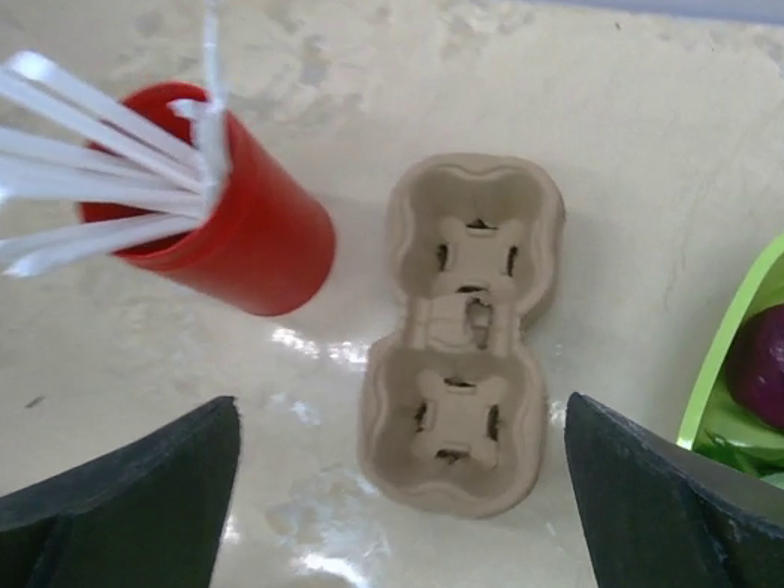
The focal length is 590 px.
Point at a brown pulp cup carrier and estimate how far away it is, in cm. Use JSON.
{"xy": [452, 418], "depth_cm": 37.5}
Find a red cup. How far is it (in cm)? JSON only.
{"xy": [261, 255], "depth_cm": 36.9}
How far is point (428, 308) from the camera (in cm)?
34.9
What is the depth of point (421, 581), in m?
0.40
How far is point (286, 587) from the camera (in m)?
0.42
